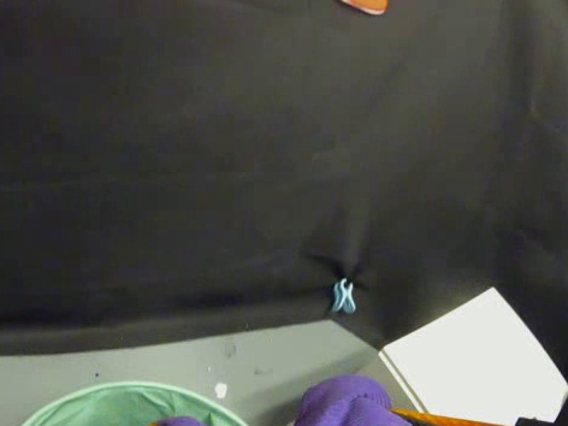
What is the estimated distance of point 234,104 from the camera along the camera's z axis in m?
0.589

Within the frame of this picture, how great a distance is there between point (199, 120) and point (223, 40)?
0.495ft

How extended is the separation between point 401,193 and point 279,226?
33.4 cm

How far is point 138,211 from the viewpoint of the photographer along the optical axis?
63.0 cm

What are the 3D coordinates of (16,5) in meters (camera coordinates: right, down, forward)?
(-0.273, -0.293, 0.302)

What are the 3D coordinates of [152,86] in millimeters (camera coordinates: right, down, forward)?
(-172, -209, 495)

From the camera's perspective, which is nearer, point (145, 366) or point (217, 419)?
point (217, 419)

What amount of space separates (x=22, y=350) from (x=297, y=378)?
81.9 centimetres

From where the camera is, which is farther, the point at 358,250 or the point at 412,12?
the point at 358,250

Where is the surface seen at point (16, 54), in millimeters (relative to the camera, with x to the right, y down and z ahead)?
(-298, -237, 347)

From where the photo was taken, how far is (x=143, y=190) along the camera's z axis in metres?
0.608

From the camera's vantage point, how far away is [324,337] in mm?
1315

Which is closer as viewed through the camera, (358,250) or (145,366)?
(145,366)

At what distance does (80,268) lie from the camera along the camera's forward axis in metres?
0.653

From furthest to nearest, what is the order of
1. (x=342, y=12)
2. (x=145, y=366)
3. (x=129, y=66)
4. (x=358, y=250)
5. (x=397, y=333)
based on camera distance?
(x=397, y=333)
(x=358, y=250)
(x=145, y=366)
(x=342, y=12)
(x=129, y=66)

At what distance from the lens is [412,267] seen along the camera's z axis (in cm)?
125.1

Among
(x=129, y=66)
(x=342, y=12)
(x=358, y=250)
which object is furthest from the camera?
(x=358, y=250)

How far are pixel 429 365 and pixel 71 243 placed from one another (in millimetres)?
675

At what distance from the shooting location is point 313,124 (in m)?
0.696

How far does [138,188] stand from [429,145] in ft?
2.142

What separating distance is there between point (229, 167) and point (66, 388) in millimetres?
714

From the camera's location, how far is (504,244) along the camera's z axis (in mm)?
1292

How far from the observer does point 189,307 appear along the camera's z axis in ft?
3.098
